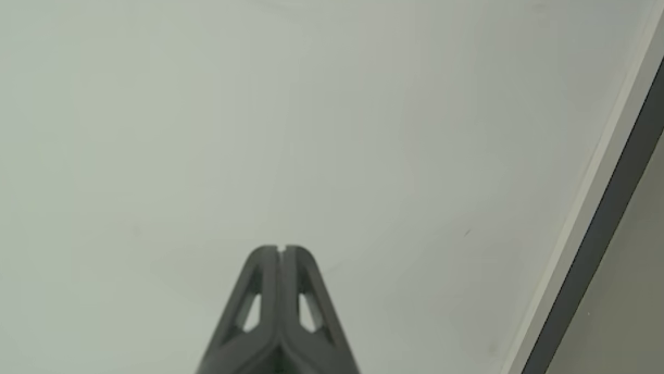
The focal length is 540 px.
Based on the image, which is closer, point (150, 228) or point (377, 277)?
point (150, 228)

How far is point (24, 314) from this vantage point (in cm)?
65.2

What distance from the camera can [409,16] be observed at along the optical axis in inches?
21.79

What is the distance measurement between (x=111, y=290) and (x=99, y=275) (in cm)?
2.6

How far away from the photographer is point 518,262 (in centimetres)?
72.6

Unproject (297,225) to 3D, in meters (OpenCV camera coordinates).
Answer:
(-0.044, 0.047, 0.647)

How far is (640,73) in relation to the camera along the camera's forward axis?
0.611 meters

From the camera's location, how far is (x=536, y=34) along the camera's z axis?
582 millimetres

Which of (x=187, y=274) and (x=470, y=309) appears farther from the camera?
(x=470, y=309)

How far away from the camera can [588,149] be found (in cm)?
66.0

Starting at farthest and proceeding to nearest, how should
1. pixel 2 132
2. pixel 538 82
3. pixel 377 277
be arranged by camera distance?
pixel 377 277
pixel 538 82
pixel 2 132

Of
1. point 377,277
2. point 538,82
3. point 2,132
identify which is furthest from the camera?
point 377,277

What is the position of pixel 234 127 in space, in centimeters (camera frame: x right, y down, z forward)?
(-10.7, -6.4, 57.9)

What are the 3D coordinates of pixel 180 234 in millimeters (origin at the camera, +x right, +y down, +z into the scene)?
(-184, 57, 630)

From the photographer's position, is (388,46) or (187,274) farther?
(187,274)

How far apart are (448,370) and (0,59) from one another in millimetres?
714

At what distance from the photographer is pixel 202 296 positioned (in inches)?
26.69

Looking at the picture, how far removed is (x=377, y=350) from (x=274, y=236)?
0.833ft

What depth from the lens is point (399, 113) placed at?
60.0cm

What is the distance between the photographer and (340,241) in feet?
2.192

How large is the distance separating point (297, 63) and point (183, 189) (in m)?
0.193

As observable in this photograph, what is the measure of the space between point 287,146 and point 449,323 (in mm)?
362

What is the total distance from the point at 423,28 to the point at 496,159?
0.601 feet
